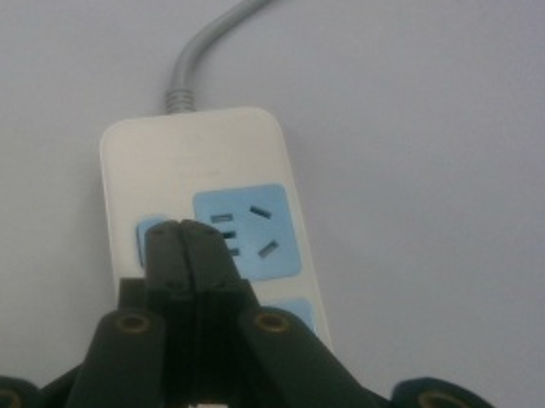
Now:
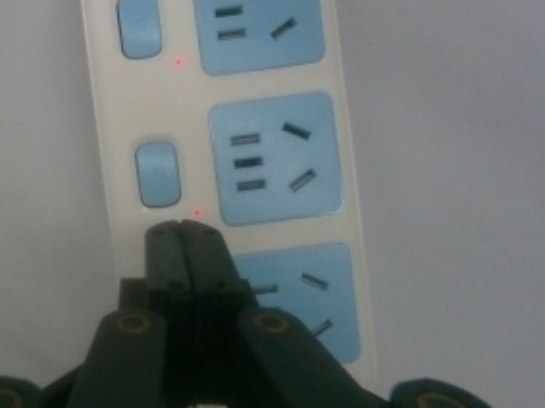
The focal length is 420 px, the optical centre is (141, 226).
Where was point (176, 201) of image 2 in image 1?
hidden
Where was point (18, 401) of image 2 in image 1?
on the gripper
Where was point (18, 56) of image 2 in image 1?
[46, 252]
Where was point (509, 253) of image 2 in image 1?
out of view
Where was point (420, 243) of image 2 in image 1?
out of view
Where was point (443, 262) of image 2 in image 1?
out of view
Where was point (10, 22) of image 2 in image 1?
[41, 224]
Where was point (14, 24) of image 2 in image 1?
[44, 226]
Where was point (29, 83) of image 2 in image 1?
[54, 275]
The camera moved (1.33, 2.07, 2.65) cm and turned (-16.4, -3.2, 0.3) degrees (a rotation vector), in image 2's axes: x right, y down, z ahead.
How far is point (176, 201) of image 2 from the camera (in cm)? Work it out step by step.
Match in image 1: hidden, so can't triangulate
Depth by eye ≈ 11.7 cm
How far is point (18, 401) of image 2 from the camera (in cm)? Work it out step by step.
Match in image 1: it moves with the camera, so can't triangulate
Depth by eye ≈ 5.7 cm
